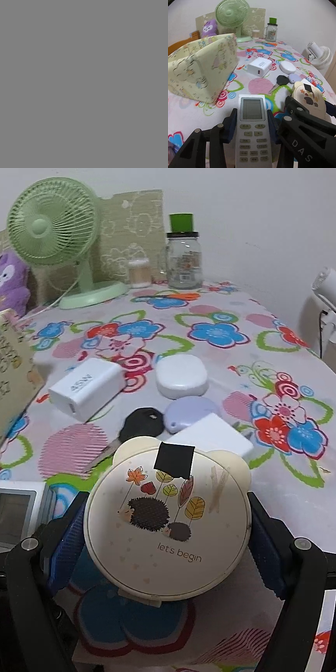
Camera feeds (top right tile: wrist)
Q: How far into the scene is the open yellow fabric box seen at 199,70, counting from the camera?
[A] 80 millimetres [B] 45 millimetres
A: A
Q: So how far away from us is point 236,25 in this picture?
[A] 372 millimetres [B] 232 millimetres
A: A
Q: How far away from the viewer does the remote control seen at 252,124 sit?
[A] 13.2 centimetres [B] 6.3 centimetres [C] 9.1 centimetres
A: C
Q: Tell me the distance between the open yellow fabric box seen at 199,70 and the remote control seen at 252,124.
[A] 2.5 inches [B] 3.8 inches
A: B
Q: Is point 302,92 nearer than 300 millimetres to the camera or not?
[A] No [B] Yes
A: B
